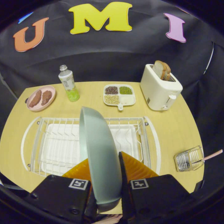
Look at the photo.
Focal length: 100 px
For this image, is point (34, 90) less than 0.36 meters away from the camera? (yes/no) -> no
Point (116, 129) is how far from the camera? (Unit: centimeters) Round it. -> approx. 40 centimeters
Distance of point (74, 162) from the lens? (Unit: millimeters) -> approx. 300 millimeters
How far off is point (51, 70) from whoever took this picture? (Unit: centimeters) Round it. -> approx. 55 centimeters
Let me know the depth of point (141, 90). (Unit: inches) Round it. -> approx. 24 inches
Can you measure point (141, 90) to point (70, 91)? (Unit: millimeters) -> approx. 416 millimeters
